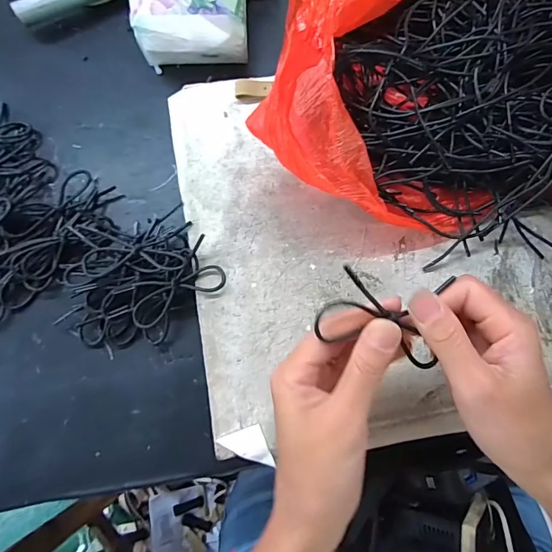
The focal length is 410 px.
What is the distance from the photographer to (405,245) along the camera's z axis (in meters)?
0.312

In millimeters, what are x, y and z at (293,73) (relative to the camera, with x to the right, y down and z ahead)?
(12, -124, 239)

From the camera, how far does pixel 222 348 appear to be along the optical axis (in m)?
0.309

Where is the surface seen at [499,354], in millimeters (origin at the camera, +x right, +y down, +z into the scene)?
(118, 40, 200)

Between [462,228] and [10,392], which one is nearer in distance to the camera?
[462,228]

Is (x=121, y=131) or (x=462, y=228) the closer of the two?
(x=462, y=228)

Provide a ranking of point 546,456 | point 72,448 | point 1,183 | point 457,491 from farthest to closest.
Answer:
point 1,183, point 72,448, point 457,491, point 546,456

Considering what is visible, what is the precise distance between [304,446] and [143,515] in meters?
0.907

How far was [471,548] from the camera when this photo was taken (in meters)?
0.303

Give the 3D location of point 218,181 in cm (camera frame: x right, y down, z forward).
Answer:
(-4.2, -7.8, 33.4)

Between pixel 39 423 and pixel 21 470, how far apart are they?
0.033 metres

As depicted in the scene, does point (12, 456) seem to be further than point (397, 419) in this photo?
Yes

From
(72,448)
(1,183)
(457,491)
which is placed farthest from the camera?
(1,183)

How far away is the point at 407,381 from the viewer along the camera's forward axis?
29.1 centimetres

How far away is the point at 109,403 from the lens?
0.334 m

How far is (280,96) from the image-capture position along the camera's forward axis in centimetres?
24.7

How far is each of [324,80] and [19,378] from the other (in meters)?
0.308

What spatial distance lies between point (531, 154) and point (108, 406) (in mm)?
364

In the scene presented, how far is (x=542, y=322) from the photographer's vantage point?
28.9 cm

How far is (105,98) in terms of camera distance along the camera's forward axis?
0.387 meters

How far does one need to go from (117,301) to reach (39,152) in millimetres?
157

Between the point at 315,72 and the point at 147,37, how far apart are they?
16.9 cm

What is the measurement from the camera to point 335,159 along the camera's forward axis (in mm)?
268
